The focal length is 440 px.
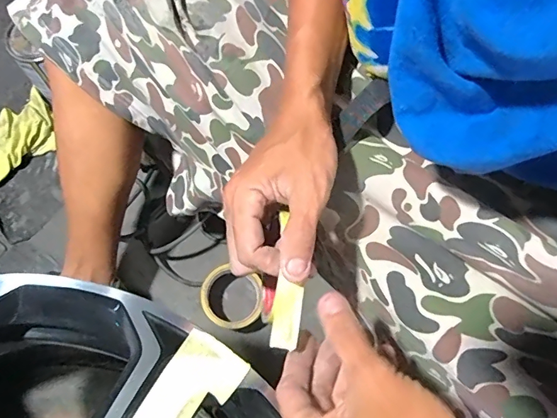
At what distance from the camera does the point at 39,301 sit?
0.32 meters

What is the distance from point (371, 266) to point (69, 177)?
37.4 cm

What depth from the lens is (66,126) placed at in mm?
486

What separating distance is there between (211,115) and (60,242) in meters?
0.45

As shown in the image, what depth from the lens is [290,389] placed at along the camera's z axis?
10.88 inches

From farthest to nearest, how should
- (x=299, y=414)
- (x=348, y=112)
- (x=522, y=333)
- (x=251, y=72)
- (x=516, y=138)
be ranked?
1. (x=251, y=72)
2. (x=348, y=112)
3. (x=522, y=333)
4. (x=299, y=414)
5. (x=516, y=138)

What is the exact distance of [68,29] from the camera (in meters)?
0.43

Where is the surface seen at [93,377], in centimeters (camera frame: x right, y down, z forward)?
(-21.3, 19.4, 48.9)

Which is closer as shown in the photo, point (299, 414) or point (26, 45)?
point (299, 414)

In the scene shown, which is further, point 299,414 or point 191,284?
point 191,284

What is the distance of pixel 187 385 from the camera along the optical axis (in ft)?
0.99

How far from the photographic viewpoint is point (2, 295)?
0.32 m

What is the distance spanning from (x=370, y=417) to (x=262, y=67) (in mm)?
308

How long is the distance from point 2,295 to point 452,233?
332 millimetres

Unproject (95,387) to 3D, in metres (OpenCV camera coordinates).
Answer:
(-0.209, 0.204, 0.486)

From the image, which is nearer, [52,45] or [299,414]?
[299,414]

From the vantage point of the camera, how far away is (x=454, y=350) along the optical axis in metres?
0.30

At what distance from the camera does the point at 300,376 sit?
11.57 inches

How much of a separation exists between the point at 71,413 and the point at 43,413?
3.3 centimetres

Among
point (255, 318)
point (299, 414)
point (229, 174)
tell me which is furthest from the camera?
point (255, 318)

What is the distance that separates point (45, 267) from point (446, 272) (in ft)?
2.06

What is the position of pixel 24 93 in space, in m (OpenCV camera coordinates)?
(-0.499, -0.227, 0.823)

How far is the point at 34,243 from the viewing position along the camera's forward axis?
707mm
